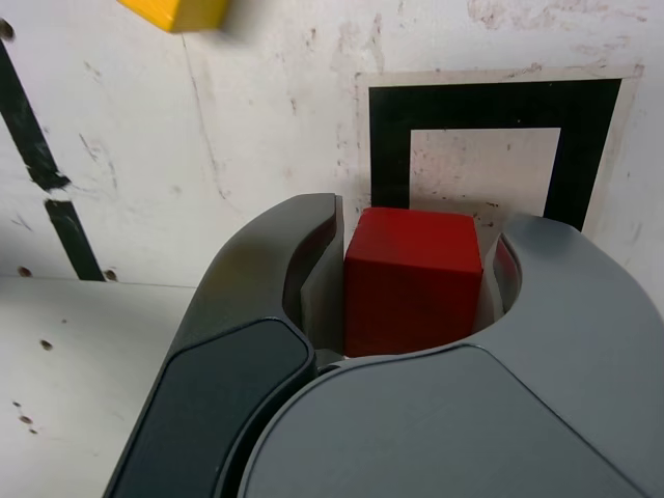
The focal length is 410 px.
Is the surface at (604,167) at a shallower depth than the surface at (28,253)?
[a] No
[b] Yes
[b] Yes
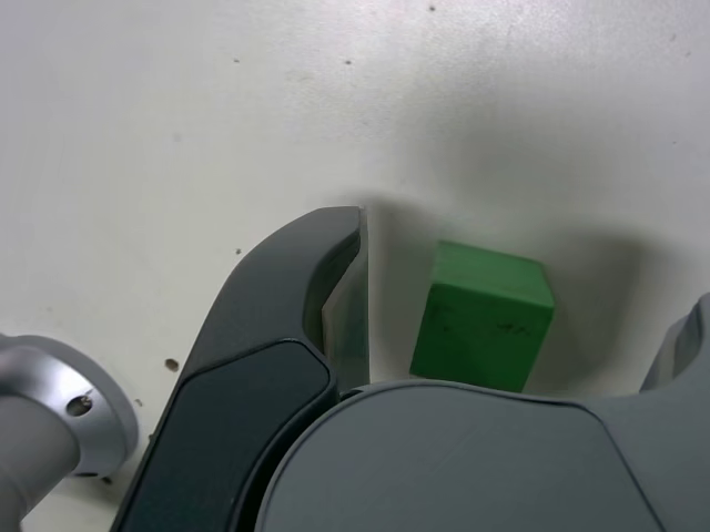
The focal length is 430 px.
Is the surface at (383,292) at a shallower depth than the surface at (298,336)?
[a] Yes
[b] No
[b] No
